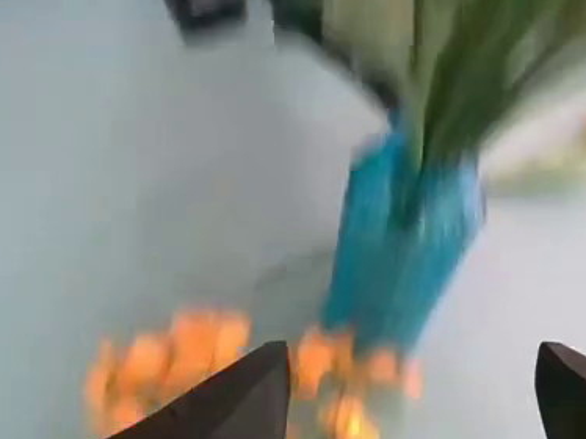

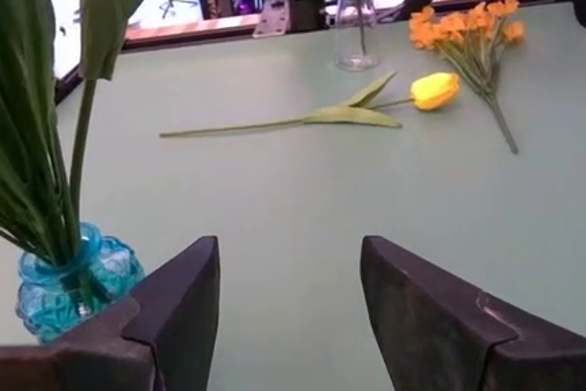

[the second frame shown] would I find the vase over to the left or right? left
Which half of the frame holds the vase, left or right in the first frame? right
